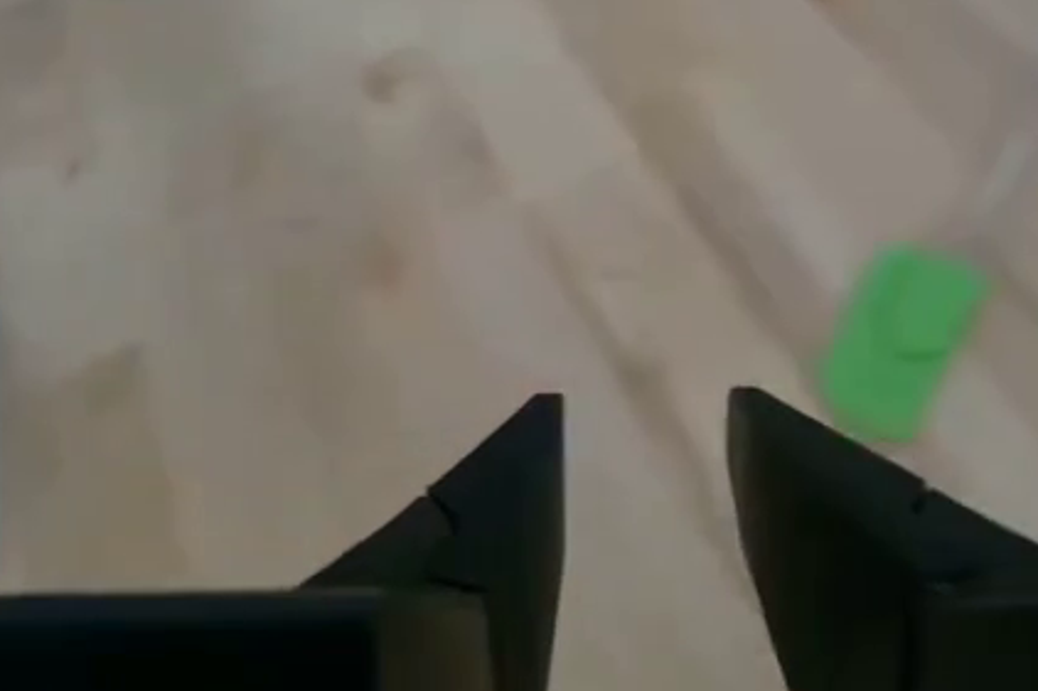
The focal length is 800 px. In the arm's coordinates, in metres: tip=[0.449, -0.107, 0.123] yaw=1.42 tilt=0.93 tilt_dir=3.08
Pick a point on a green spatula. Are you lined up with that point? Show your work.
Green spatula: at (903, 335)
Where the gripper would land, going straight down: (664, 598)
Error right in the image ~ 0.076 m
Error up in the image ~ 0.070 m
Image right, in the arm's axes = (cos(yaw), sin(yaw)) = (cos(1.42), sin(1.42)) = (0.150, 0.989)
Image up, in the arm's axes = (-sin(yaw), cos(yaw)) = (-0.989, 0.150)
Move = error right * image right + error up * image up = 0.076 * (0.150, 0.989) + 0.070 * (-0.989, 0.150) = (-0.058, 0.086) m
New position = tip + move = (0.449, -0.107) + (-0.058, 0.086) = (0.391, -0.021) m
Length of the move = sqrt((-0.058)**2 + 0.086**2) = 0.104 m
Lined up (within 0.02 m)? 0.104 >= 0.02, so no
